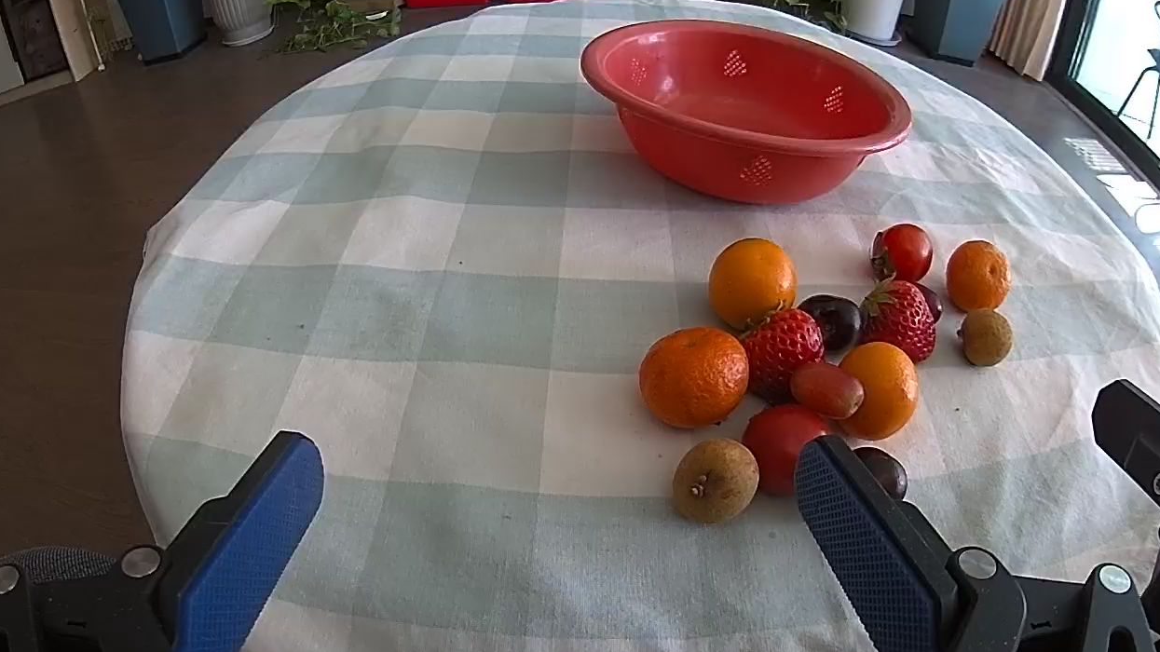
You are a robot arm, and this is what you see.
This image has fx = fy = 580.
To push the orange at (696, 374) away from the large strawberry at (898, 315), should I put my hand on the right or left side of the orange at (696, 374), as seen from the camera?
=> right
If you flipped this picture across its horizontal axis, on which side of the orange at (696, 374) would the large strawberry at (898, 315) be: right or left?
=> right
